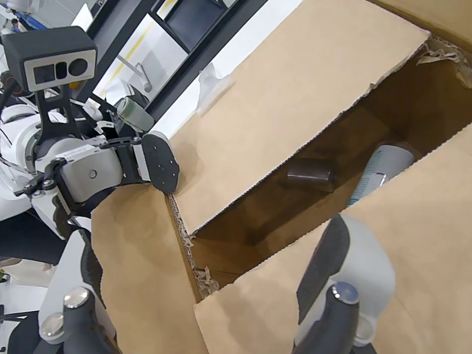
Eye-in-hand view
Gust hitting the metal cylinder at (x=311, y=174) on its outward-facing side: would it move left or right in the photo? Answer: left
If the camera pans left, will the box at (x=349, y=76) drift toward the middle of the frame? Answer: no
Would turning the camera right swing it toward or away from the box at (x=349, y=76)? Answer: toward
